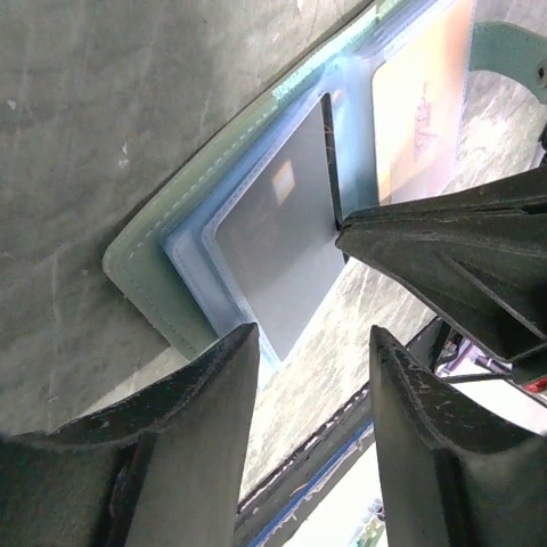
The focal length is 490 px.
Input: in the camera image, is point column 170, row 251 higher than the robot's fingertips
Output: yes
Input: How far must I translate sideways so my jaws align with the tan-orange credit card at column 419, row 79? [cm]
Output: right by 3.4 cm
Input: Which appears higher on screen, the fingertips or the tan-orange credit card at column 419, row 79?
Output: the tan-orange credit card at column 419, row 79
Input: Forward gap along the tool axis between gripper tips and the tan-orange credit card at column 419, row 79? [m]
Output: 0.070 m
